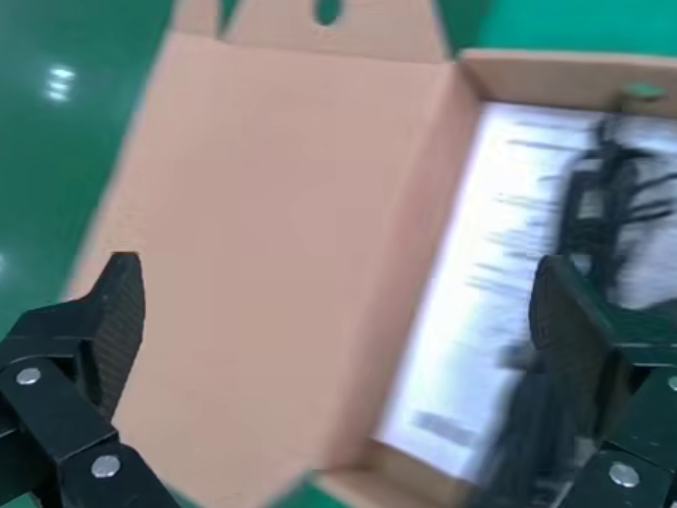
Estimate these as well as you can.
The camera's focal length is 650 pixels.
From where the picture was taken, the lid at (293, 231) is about 368 millimeters away.
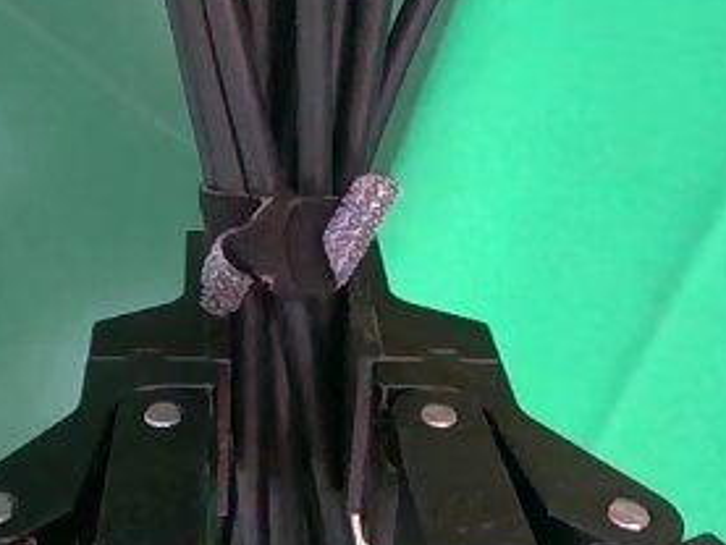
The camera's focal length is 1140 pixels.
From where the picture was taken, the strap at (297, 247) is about 139 millimeters away.
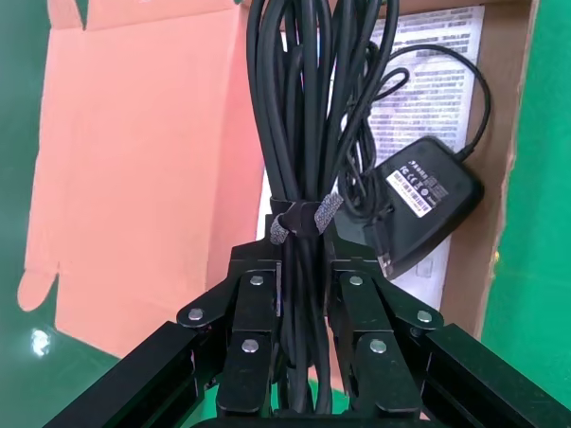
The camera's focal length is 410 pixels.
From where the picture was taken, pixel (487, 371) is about 90 millimeters away.
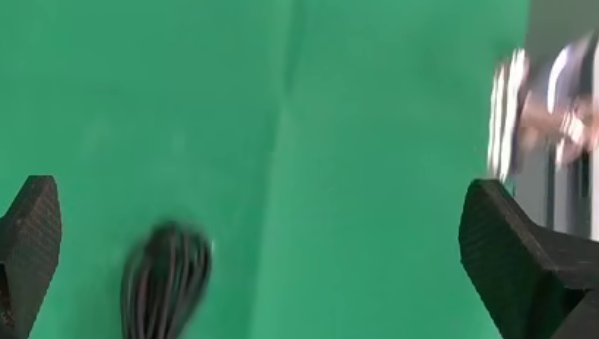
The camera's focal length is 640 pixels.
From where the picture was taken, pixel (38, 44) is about 406 millimeters away.
